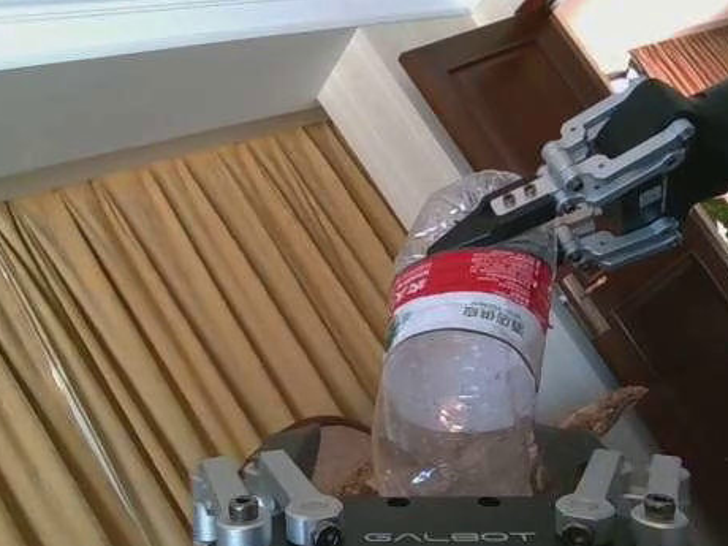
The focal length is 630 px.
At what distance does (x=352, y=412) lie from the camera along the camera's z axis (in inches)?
102.89

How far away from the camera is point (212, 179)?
112.54 inches

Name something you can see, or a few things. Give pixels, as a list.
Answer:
- bottle (462,371)

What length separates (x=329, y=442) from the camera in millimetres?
1871

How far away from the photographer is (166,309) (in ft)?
8.139

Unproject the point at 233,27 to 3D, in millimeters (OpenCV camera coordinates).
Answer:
(-434, -819, 2138)

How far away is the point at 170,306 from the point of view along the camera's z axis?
8.186ft

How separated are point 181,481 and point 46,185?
123.9cm

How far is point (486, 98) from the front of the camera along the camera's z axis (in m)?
2.362

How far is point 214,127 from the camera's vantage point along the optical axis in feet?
8.524

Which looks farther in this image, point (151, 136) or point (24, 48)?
point (151, 136)

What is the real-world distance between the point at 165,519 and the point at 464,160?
1.637 meters

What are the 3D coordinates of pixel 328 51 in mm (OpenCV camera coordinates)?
(-138, -879, 2519)

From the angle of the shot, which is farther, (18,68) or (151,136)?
(151,136)

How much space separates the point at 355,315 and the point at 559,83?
1311 millimetres

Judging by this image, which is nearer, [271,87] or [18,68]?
[18,68]

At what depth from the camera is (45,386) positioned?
2.126 metres

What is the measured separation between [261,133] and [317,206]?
0.440 meters
